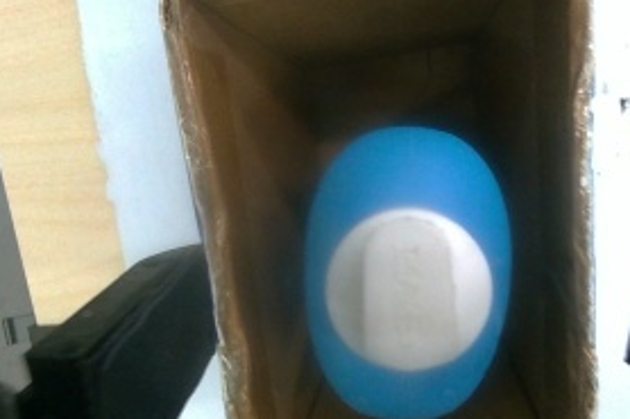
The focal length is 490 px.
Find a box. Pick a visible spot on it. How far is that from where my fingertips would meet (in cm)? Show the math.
Where the fingertips would meet: at (411, 266), depth: about 11.4 cm
Box: at (313, 32), depth: about 18.4 cm
Ahead = object depth - fingertip depth = 18.4 - 11.4 = 7.0 cm
Right of the fingertips: about -3.1 cm
Down from the fingertips: about -8.3 cm
Straight-line distance = sqrt(ahead^2 + right^2 + down^2) = sqrt(7.0^2 + (-3.1)^2 + (-8.3)^2) = 11.3 cm
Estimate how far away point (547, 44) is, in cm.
13.0
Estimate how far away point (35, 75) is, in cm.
30.5
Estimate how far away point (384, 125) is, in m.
0.280
